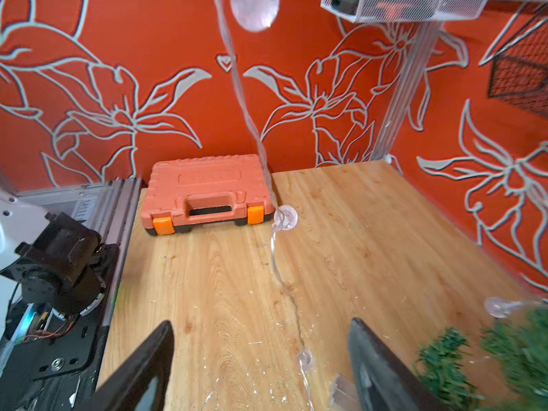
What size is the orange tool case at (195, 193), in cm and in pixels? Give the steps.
True span ≈ 25.6 cm
Opposite edges: (144, 199), (266, 187)
Span in pixels = sqrt((266 - 144)^2 + (199 - 187)^2) = 123 px
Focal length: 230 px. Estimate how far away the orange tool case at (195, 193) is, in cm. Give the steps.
Distance = focal length * true span / span in pixels = 230 * 25.6 / 123 = 47.9 cm
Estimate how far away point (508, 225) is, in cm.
46.0
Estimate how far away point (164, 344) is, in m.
0.085
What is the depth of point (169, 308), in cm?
37.3
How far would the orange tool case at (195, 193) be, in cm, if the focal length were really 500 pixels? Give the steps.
Distance = focal length * true span / span in pixels = 500 * 25.6 / 123 = 104.1 cm
